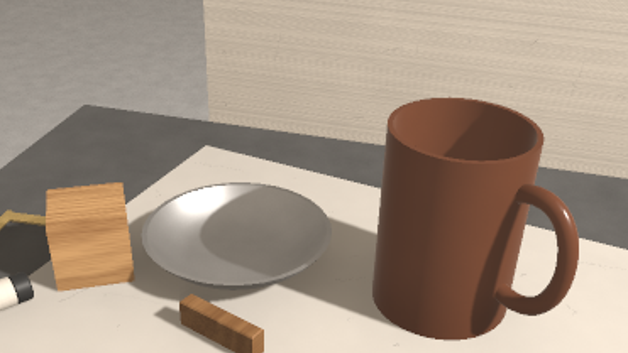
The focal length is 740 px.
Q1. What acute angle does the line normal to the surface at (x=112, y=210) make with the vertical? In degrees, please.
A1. 0

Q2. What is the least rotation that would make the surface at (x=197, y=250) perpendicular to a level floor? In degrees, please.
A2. 88

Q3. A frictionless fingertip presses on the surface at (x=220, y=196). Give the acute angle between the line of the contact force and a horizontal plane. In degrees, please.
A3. 42

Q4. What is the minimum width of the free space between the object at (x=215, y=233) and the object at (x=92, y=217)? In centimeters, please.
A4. 0.7

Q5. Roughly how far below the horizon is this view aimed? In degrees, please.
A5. 29

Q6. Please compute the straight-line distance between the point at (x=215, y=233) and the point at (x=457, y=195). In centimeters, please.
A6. 18.1

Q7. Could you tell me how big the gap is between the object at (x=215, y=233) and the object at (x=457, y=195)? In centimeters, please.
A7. 2.9

